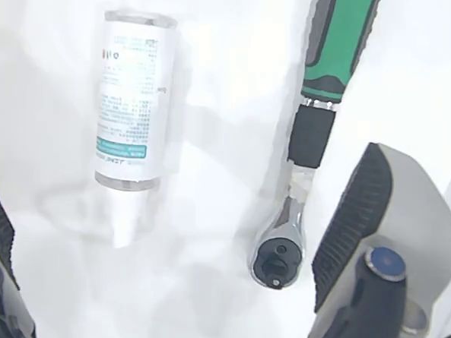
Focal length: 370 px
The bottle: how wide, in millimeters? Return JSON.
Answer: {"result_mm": 37}
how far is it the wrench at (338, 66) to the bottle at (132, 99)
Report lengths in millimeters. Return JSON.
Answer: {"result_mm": 107}
